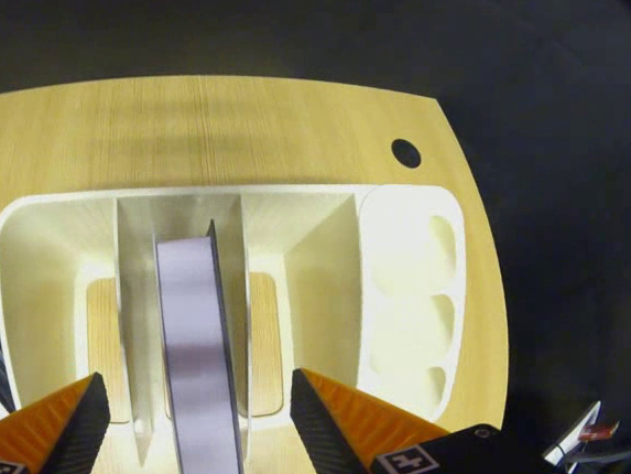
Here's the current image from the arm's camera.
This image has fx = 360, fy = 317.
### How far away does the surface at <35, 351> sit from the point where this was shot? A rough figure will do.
194 mm

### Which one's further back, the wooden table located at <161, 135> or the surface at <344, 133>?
the surface at <344, 133>

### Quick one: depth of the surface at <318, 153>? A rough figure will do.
447 mm

